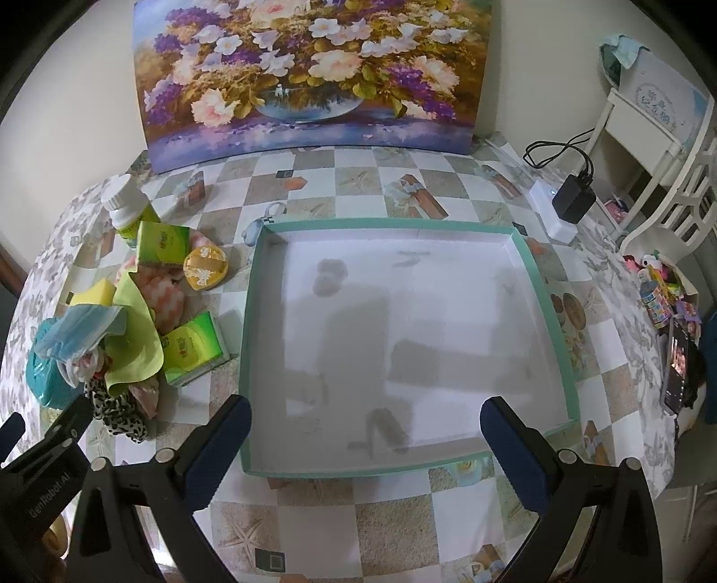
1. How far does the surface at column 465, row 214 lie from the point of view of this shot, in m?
It's roughly 0.326 meters from the lens.
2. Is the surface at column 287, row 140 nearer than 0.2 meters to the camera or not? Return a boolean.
False
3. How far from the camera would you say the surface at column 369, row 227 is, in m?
I'd estimate 0.279 meters.
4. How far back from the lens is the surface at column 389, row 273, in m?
0.274 meters or so.
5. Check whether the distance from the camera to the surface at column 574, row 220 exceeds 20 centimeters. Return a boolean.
True
